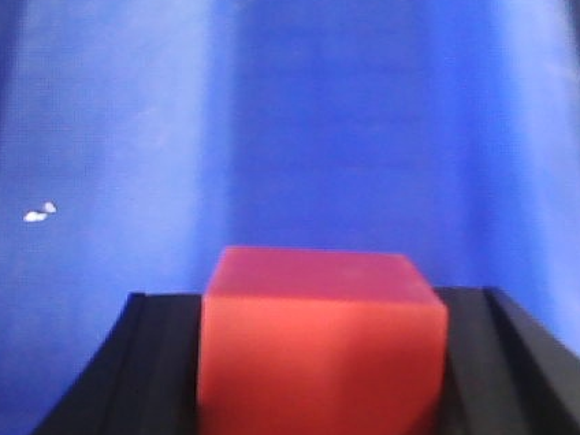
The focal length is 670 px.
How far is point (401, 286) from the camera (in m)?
0.103
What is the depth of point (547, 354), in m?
0.089
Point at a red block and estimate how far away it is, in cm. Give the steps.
Pixel: (323, 344)
Endpoints: (200, 374), (440, 385)
Apparent size = sqrt((440 - 200)^2 + (385 - 374)^2) = 240 px
Actual size ≈ 3.3 cm
Depth = focal length * actual size / apparent size = 670 * 3.3 / 240 = 9.2 cm
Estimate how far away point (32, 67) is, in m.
0.410
